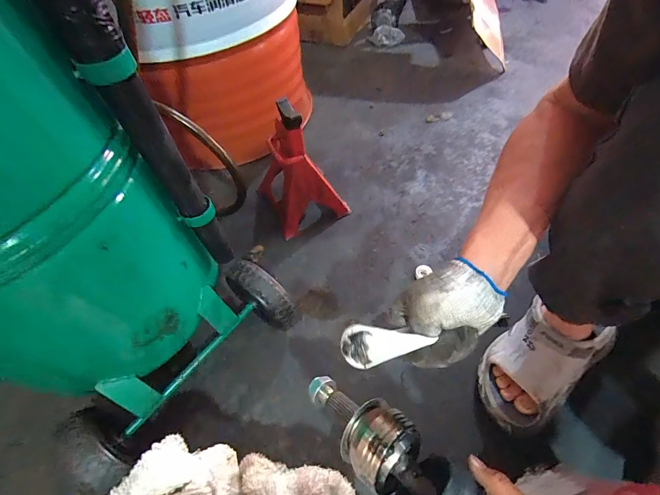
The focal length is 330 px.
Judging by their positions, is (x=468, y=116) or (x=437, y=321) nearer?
(x=437, y=321)

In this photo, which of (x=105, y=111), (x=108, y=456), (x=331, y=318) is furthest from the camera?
(x=331, y=318)

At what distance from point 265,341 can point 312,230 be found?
28.6 centimetres

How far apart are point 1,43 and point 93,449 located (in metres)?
0.47

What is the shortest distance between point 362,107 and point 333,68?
0.998ft

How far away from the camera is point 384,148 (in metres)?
0.95

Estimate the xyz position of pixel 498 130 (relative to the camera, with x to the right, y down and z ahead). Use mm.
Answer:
(501, -347, 971)

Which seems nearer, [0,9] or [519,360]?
[0,9]

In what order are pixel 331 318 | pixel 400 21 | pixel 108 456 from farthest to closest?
1. pixel 400 21
2. pixel 331 318
3. pixel 108 456

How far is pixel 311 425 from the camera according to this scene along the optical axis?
0.56 meters

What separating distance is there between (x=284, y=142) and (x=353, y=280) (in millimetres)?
340

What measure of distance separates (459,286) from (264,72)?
0.74 metres

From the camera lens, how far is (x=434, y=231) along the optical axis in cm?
77.3

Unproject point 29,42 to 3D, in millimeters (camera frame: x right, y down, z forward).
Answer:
(-238, -162, 259)

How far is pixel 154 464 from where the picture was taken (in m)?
0.39

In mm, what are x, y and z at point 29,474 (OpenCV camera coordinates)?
(-500, 378, 545)

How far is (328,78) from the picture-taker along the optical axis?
121.1 centimetres

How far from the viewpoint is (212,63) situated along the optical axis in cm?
73.6

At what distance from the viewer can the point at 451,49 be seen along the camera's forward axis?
4.535ft

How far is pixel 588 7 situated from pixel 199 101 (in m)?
1.67

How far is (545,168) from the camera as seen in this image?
33.8 centimetres

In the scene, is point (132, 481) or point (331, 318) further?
point (331, 318)

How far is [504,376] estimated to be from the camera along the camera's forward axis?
1.790 feet
